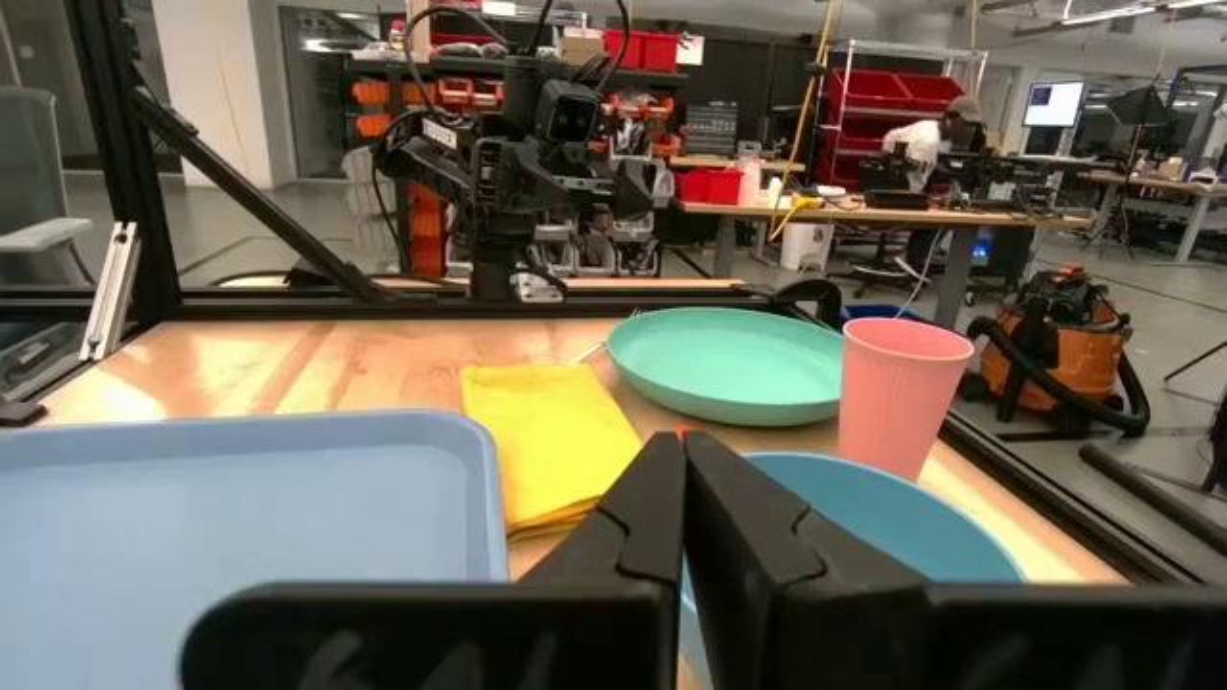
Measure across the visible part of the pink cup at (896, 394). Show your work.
Physical span ≈ 6.8 cm
Opposite edges: (842, 376), (945, 411)
Apparent span = sqrt((945 - 842)^2 + (411 - 376)^2) = 109 px
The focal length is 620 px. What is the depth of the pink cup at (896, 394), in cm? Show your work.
Distance = focal length * physical span / apparent span = 620 * 6.8 / 109 = 38.7 cm
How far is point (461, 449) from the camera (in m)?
0.436
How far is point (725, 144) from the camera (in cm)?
441.1
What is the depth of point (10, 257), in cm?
152.9
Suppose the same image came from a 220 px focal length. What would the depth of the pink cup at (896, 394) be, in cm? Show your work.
Distance = focal length * physical span / apparent span = 220 * 6.8 / 109 = 13.7 cm
